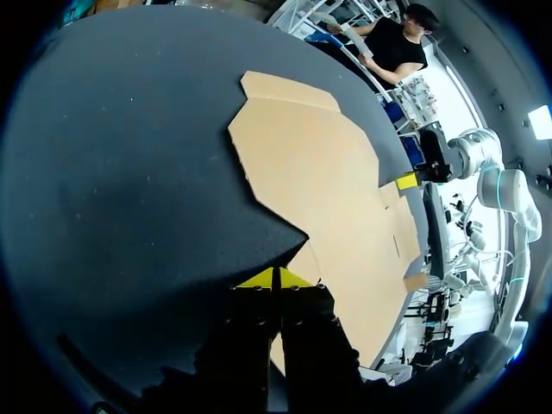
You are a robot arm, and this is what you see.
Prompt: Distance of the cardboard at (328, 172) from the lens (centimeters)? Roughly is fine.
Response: 18

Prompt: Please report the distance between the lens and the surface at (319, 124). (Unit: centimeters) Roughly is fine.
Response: 21

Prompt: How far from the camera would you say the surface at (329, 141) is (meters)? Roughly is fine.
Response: 0.21

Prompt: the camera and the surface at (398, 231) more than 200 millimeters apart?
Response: yep

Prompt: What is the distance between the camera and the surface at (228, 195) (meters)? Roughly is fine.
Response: 0.12

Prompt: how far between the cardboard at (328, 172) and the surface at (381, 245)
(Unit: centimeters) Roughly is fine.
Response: 13

